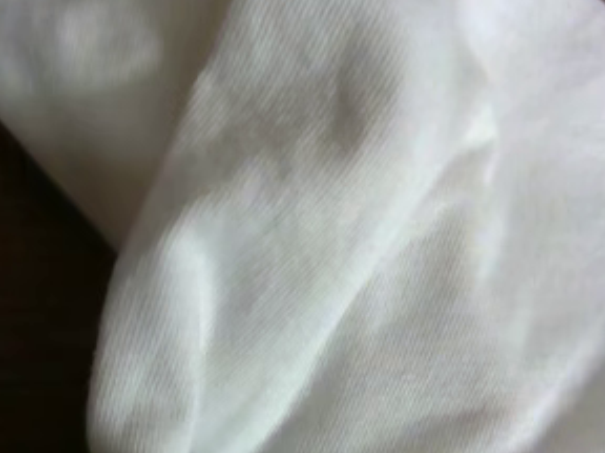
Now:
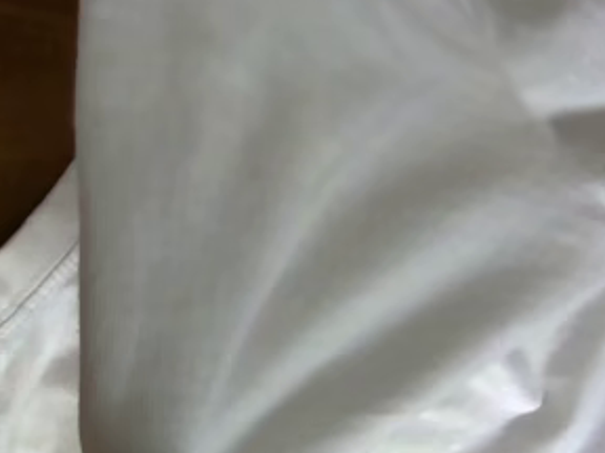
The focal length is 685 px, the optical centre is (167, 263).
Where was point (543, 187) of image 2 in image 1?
out of view
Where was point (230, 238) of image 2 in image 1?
out of view
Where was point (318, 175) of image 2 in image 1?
out of view
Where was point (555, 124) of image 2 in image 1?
out of view
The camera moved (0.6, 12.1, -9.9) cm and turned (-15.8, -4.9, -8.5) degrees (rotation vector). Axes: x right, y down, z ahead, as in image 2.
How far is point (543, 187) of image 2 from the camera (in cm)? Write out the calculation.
In image 1: out of view, so can't triangulate
Depth ≈ 25.1 cm
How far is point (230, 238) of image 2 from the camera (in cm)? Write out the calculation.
In image 1: out of view, so can't triangulate
Depth ≈ 22.0 cm
